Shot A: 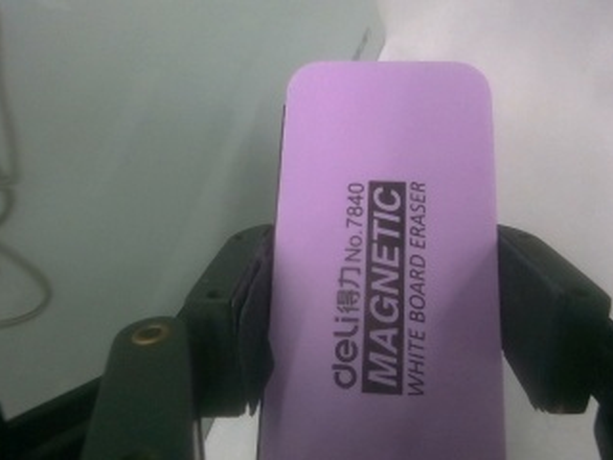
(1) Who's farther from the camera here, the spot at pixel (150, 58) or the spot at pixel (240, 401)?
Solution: The spot at pixel (150, 58)
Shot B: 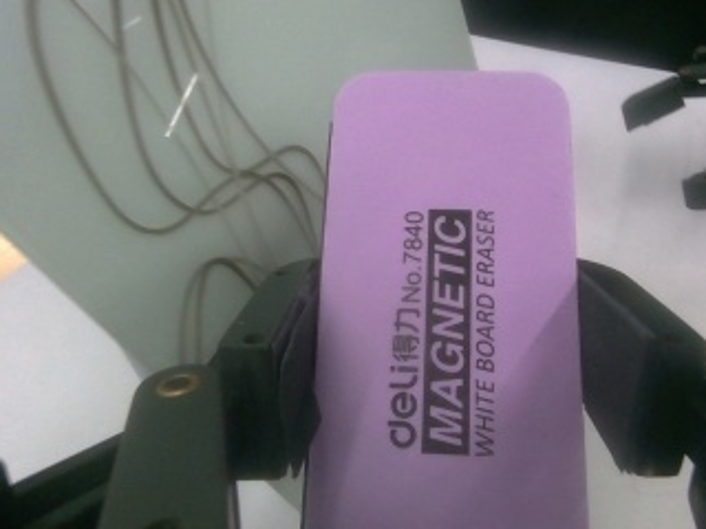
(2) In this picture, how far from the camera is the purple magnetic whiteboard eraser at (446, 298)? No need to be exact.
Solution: 87 mm
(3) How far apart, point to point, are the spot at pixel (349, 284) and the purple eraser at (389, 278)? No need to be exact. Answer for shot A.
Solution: 8 mm
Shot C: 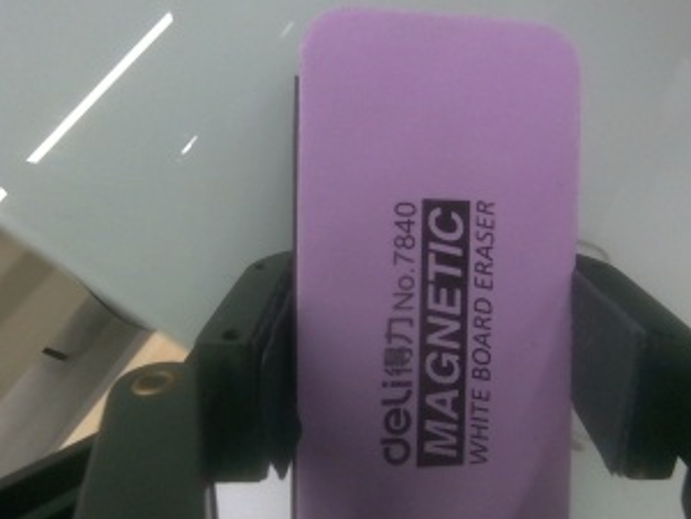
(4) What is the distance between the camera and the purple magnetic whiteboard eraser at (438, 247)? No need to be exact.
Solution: 84 mm
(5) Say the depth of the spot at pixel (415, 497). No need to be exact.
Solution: 81 mm
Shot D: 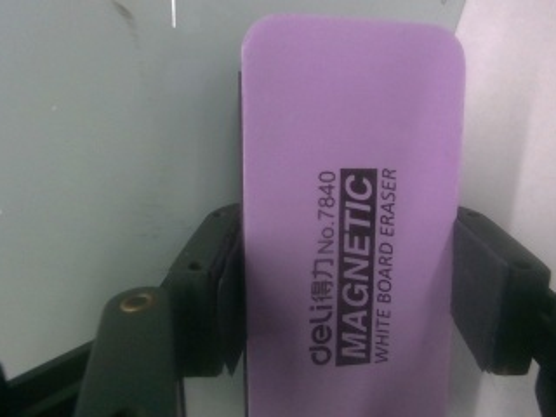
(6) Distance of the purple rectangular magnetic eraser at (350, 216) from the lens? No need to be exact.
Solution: 77 mm
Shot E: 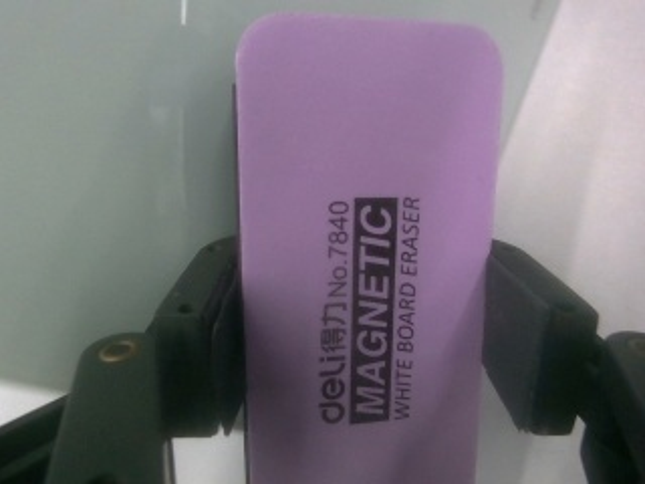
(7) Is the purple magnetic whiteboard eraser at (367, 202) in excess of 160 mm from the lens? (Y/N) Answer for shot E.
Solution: N
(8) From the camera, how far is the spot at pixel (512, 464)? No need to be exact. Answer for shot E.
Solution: 137 mm
